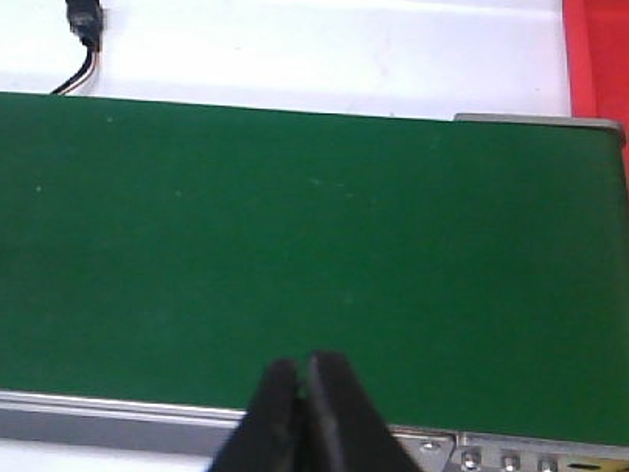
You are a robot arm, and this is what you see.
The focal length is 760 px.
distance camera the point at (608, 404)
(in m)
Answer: approximately 0.293 metres
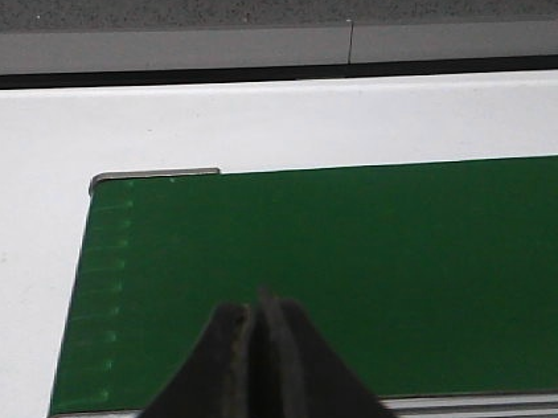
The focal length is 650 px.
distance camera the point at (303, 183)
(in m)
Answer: approximately 0.389 metres
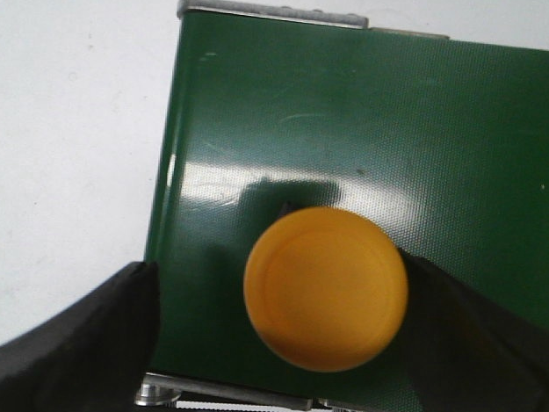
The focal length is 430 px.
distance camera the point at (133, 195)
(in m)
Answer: approximately 0.251 metres
